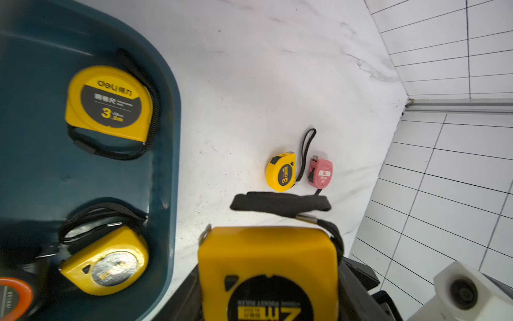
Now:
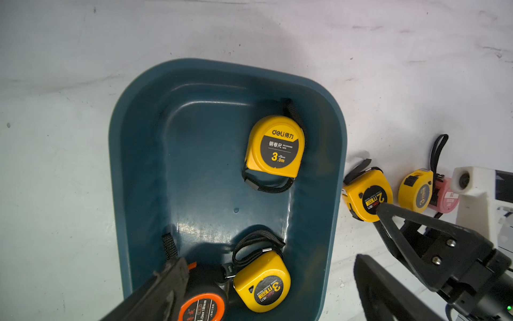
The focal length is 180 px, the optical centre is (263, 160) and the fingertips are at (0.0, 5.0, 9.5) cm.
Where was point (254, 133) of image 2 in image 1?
[71, 81]
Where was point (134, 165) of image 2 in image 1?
out of view
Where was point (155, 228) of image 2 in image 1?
out of view
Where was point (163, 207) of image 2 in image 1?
out of view
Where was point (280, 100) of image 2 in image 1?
[118, 51]
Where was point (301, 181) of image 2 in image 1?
[158, 148]
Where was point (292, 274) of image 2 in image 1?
[151, 251]
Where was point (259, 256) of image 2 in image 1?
[100, 232]
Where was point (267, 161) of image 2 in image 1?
[94, 117]
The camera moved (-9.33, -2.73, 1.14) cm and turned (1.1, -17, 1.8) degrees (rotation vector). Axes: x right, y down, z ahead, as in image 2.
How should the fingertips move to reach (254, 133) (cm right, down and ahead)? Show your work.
Same point in image 1: (71, 81)
Lens distortion: small
With the camera's turn undone = (71, 81) rotated by (-1.1, 17, -1.8) degrees = (159, 105)
Disparity in x = 159 - 254 = -95 px
Pixels from centre = 159 - 263 = -104 px
Depth = (focal length · move right - pixels from centre · move ahead) / disparity = (180 · (-9.33) - (-104) · 1.14) / (-95) = (-1679.4 - (-118.56)) / (-95) = -1560.84 / (-95) = 16.4 cm
Right of the camera ≈ -0.8 cm
Down from the camera ≈ -2.3 cm
From the fingertips = (right, down, depth) - fingertips = (-0.8, -2.3, 16.4) - (0.0, 5.0, 9.5) = (-0.8, -7.3, 6.9) cm
Between the fingers? no
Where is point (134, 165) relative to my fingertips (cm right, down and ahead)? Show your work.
Same point in image 1: out of view, so can't triangulate
Estimated depth ≈ 11.8 cm
Right of the camera = (x - centre x) · depth / focal length = (134 - 263) · 11.8 / 180 = -8.5 cm
Down from the camera = (y - centre y) · depth / focal length = (165 - 160) · 11.8 / 180 = 0.3 cm
From the fingertips = (right, down, depth) - fingertips = (-8.5, 0.3, 11.8) - (0.0, 5.0, 9.5) = (-8.5, -4.7, 2.3) cm
Between the fingers? no
